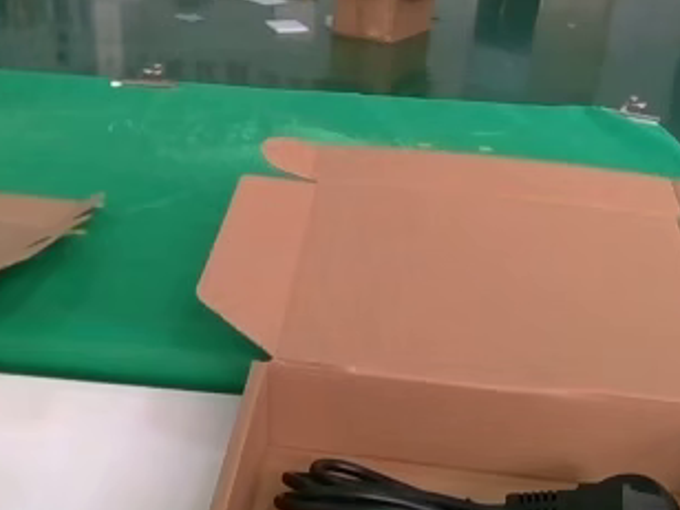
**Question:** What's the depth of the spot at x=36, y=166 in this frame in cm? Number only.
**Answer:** 74.3

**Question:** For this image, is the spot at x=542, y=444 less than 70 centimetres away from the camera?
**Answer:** yep

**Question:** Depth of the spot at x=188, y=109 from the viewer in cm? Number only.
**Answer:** 91.8

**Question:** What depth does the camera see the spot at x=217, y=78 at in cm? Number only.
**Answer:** 363.6

